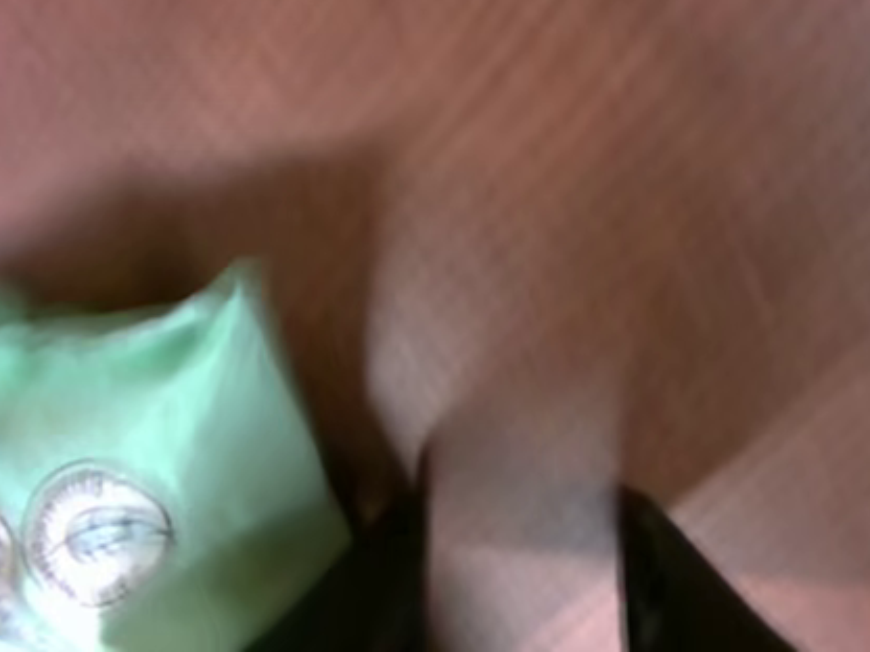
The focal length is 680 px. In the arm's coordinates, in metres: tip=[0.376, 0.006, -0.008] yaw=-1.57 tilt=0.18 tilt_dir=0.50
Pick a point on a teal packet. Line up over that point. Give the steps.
Teal packet: pixel (99, 508)
Where the gripper would land: (524, 500)
Gap right in the picture ~ -0.057 m
Gap up in the picture ~ 0.004 m
Picture right, in the arm's axes = (cos(yaw), sin(yaw)) = (cos(-1.57), sin(-1.57)) = (0.001, -1.000)
Picture up, in the arm's axes = (-sin(yaw), cos(yaw)) = (1.000, 0.001)
Move = gap right * picture right + gap up * picture up = -0.057 * (0.001, -1.000) + 0.004 * (1.000, 0.001) = (0.004, 0.057) m
Target = tip + move = (0.376, 0.006) + (0.004, 0.057) = (0.380, 0.063) m
Length of the move = sqrt(0.004**2 + 0.057**2) = 0.057 m
Lined up before moving (within 0.02 m)? 0.057 >= 0.02, so no
